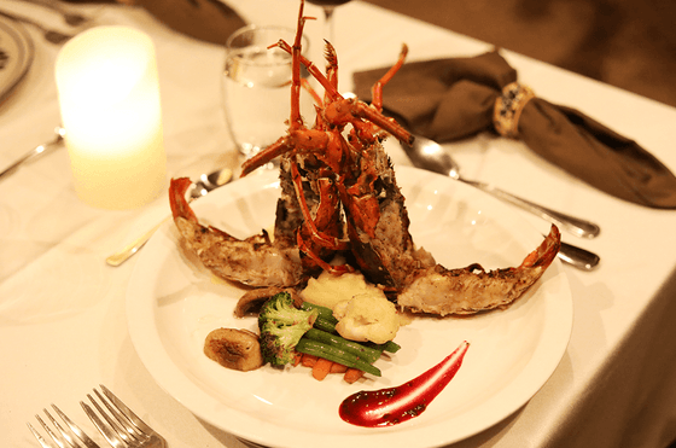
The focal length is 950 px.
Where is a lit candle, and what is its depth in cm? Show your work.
Position in the image: (111, 116)
Opposite edges: (102, 27), (123, 208)
Apparent size = sqrt((123 - 102)**2 + (208 - 27)**2) = 182 px
Actual size ~ 13.7 cm
Distance from the camera = focal length * actual size / apparent size = 950 * 13.7 / 182 = 71.5 cm
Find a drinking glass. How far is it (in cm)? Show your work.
Position in the image: (258, 86)
Opposite edges: (252, 155), (262, 27)
Apparent size = sqrt((262 - 252)**2 + (155 - 27)**2) = 128 px
Actual size ~ 10.3 cm
Distance from the camera = focal length * actual size / apparent size = 950 * 10.3 / 128 = 76.4 cm
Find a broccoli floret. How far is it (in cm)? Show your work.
Position in the image: (283, 327)
Opposite edges: (273, 365), (290, 295)
Apparent size = sqrt((290 - 273)**2 + (365 - 295)**2) = 72 px
Actual size ~ 4.5 cm
Distance from the camera = focal length * actual size / apparent size = 950 * 4.5 / 72 = 59.4 cm
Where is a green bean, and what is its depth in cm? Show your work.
Position in the image: (377, 347)
Opposite edges: (315, 321), (397, 350)
Apparent size = sqrt((397 - 315)**2 + (350 - 321)**2) = 87 px
Actual size ~ 5.6 cm
Distance from the camera = focal length * actual size / apparent size = 950 * 5.6 / 87 = 61.1 cm
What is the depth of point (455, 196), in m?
0.703
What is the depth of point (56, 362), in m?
0.625
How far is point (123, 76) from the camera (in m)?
0.706
